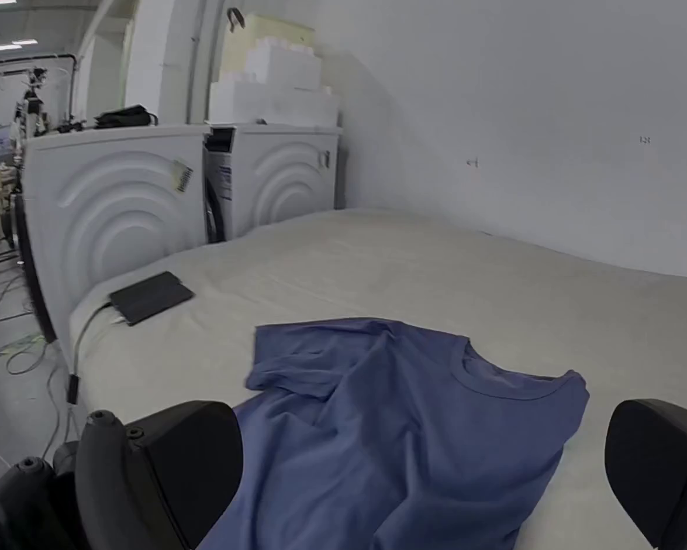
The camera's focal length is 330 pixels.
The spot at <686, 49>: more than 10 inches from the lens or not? Yes
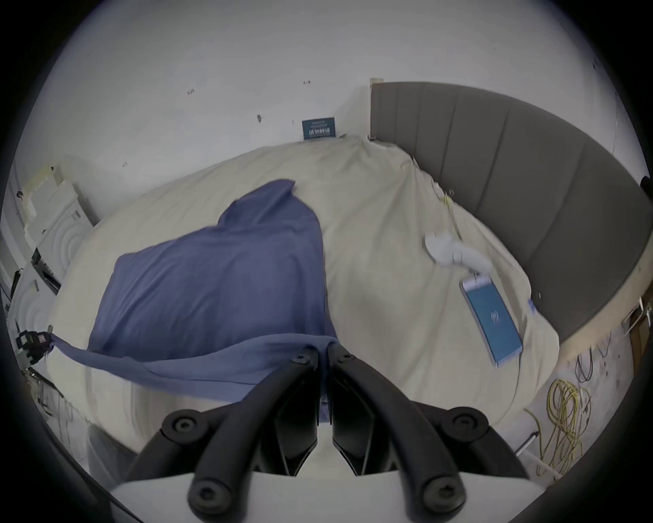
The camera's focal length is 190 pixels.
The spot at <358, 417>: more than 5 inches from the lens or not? No
